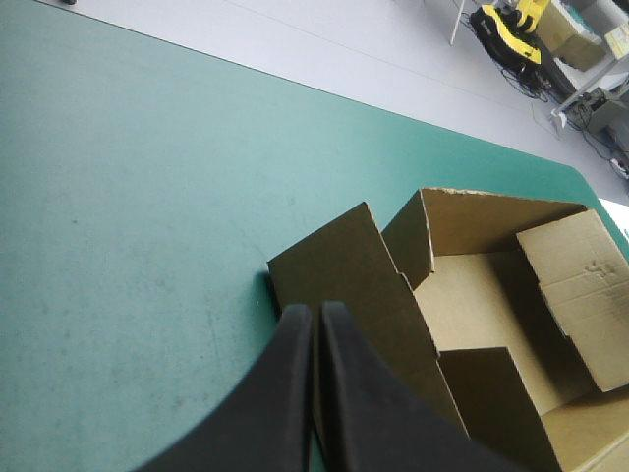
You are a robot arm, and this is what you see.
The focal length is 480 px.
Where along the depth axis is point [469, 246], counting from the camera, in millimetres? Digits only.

549

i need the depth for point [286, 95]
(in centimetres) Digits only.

59.2

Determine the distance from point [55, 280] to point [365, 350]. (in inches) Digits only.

11.1

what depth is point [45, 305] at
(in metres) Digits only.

0.302

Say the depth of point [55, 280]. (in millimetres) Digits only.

315

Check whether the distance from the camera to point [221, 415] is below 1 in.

No.

